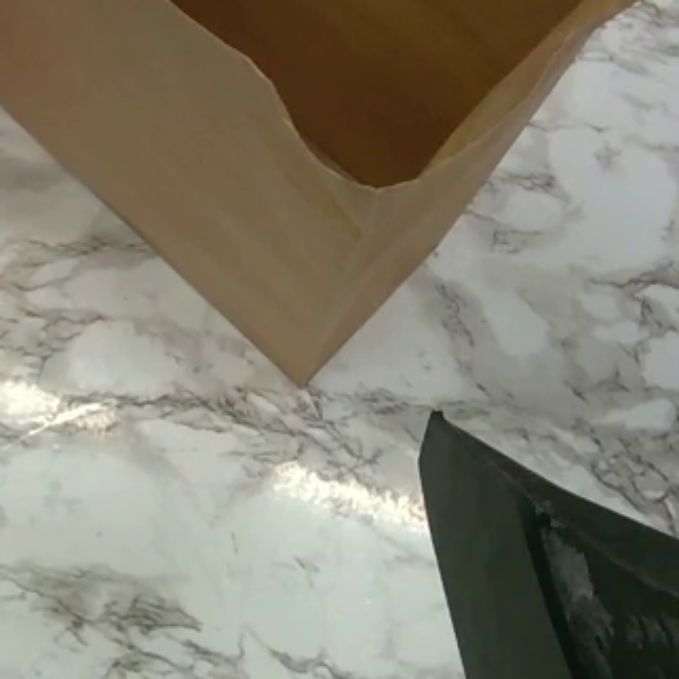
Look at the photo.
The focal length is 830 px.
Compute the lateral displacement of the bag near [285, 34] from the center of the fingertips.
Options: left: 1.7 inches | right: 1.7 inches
right: 1.7 inches

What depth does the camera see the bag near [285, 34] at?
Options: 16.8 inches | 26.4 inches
16.8 inches

